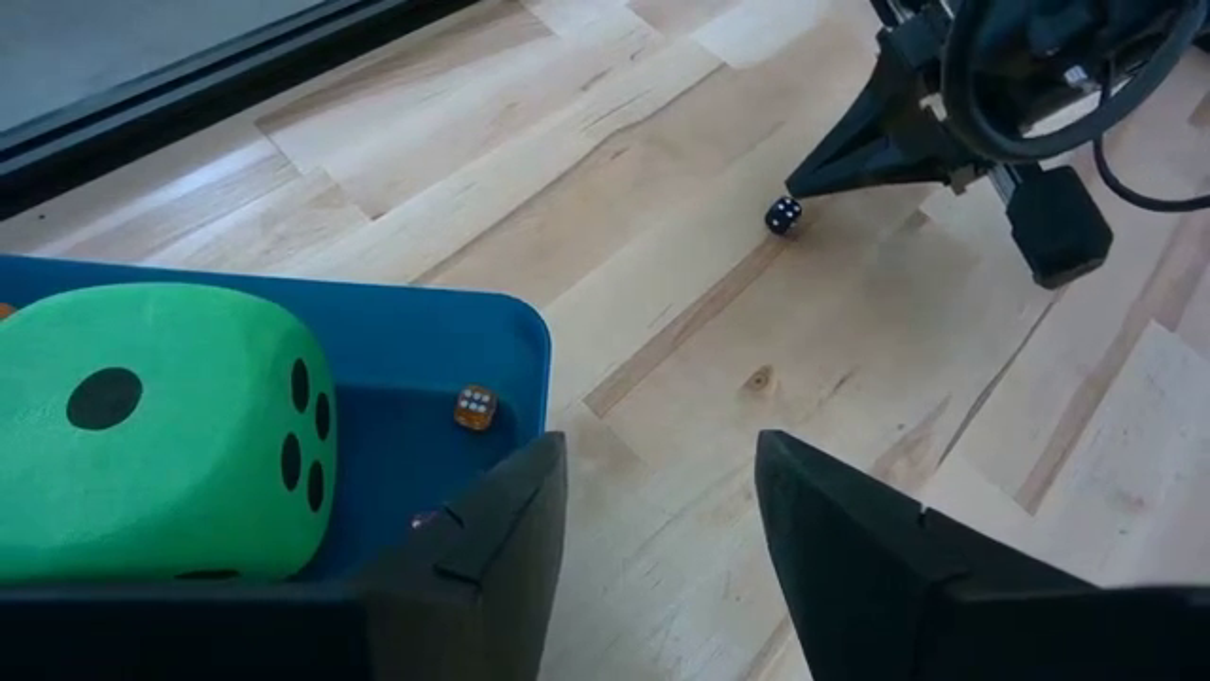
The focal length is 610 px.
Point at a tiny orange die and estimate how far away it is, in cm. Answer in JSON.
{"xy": [477, 409], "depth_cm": 24.4}
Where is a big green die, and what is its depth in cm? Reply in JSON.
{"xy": [161, 426], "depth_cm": 15.7}
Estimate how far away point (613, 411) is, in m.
0.27
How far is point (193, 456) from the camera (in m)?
0.15
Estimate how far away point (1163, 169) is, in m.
0.39
